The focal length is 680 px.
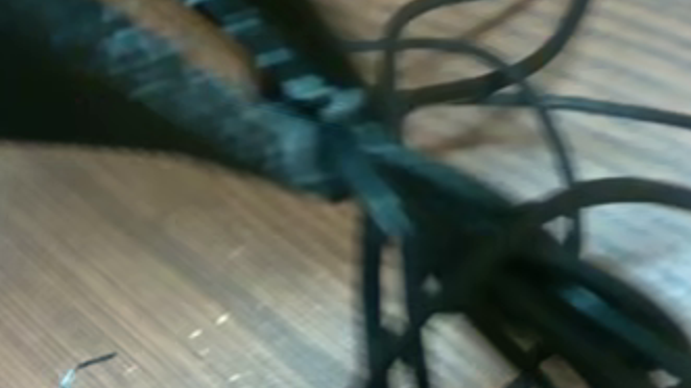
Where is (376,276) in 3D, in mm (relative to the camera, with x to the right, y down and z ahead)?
(10, 26, 216)

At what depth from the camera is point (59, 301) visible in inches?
9.63

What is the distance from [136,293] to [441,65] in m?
0.131

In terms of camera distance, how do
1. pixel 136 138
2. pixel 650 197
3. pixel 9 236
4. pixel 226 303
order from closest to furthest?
pixel 136 138
pixel 650 197
pixel 226 303
pixel 9 236

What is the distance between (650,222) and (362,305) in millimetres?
91

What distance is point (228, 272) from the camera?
231 mm

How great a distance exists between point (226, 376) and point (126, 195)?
76 millimetres

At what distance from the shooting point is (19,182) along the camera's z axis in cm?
25.9

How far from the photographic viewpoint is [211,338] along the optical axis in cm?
22.8

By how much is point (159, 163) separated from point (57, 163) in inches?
1.73

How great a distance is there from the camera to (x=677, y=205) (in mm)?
200

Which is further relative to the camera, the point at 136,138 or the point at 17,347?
the point at 17,347

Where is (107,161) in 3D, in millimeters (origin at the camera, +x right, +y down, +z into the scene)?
(-88, -12, 251)

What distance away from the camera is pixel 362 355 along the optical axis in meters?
0.214

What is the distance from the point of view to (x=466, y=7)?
22.8 cm

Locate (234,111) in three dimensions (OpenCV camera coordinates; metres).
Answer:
(-0.011, -0.008, 0.069)

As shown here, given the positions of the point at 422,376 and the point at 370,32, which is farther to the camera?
the point at 370,32

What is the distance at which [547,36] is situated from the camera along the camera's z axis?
21.9 cm

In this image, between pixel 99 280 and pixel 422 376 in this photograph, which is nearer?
pixel 422 376

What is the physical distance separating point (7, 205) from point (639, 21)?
23.4 cm

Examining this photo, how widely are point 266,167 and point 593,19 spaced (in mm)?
174

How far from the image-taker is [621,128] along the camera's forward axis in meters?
0.208

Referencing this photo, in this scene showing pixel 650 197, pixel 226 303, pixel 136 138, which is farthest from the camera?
pixel 226 303
